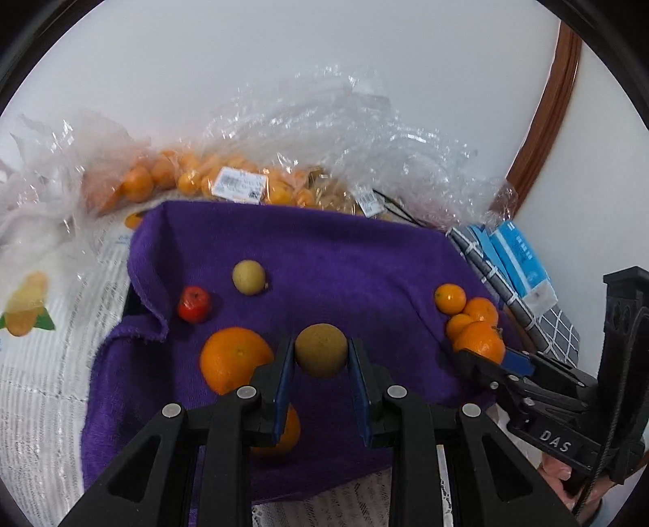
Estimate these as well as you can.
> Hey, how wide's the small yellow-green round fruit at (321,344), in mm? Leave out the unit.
24
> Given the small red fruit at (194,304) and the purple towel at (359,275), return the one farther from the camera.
purple towel
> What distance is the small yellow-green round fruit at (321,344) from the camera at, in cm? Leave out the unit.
10.8
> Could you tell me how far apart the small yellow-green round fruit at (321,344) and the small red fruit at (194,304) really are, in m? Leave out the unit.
0.085
